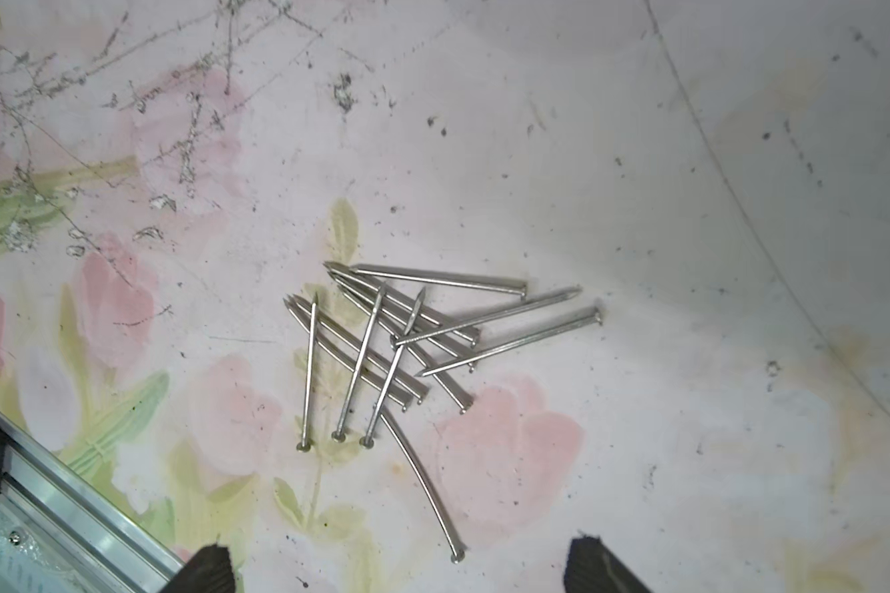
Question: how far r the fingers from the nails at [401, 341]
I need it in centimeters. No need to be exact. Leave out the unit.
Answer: 10

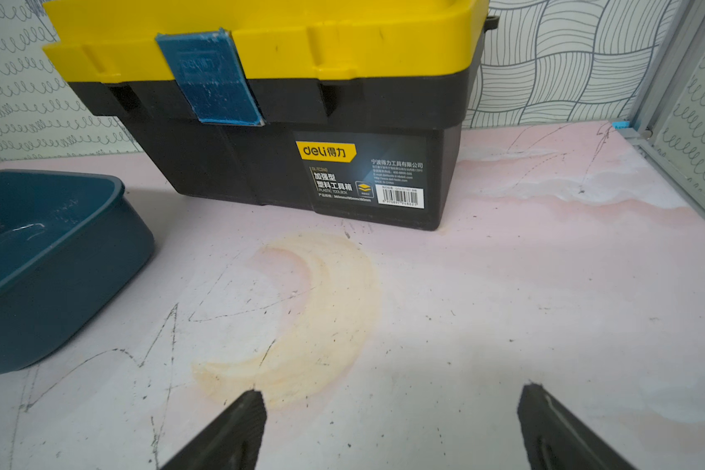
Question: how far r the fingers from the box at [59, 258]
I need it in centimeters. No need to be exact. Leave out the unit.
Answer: 27

